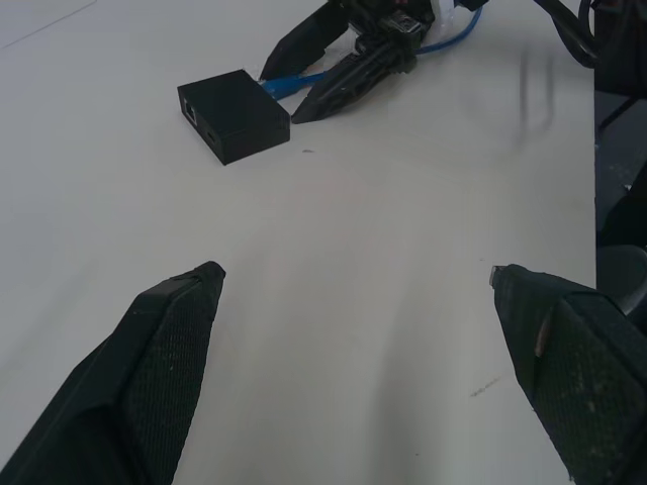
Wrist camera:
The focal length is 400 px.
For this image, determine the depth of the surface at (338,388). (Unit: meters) 0.155 m
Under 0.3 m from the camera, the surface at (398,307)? Yes
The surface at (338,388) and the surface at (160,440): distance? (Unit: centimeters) 9.8 cm
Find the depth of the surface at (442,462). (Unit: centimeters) 14.3 cm
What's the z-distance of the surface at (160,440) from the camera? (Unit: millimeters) 66 mm
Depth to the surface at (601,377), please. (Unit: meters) 0.063 m
